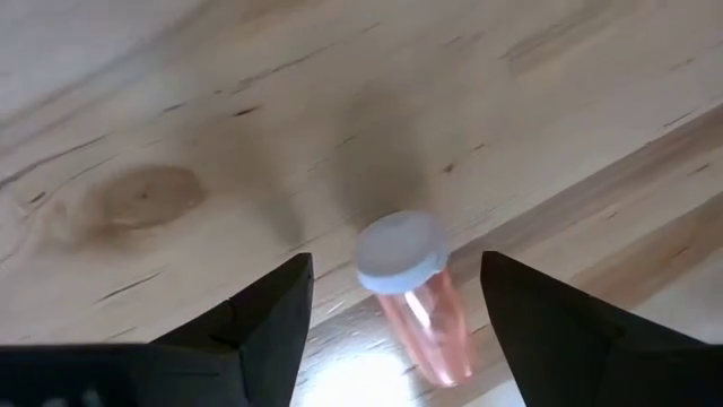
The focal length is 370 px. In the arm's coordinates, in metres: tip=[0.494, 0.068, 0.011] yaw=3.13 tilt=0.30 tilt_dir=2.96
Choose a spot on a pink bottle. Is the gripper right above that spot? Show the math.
Pink bottle: at (420, 304)
Where the gripper would land: (404, 265)
Gap right in the picture: about 0.006 m
Gap up in the picture: about -0.015 m
Picture right, in the arm's axes = (cos(yaw), sin(yaw)) = (cos(3.13), sin(3.13)) = (-1.000, 0.012)
Picture up, in the arm's axes = (-sin(yaw), cos(yaw)) = (-0.012, -1.000)
Move = gap right * picture right + gap up * picture up = 0.006 * (-1.000, 0.012) + (-0.015) * (-0.012, -1.000) = (-0.006, 0.015) m
Goal = tip + move = (0.494, 0.068) + (-0.006, 0.015) = (0.488, 0.083) m
Distance to move = sqrt((-0.006)^2 + 0.015^2) = 0.016 m
Lined up (within 0.02 m)? 0.016 < 0.02, so yes
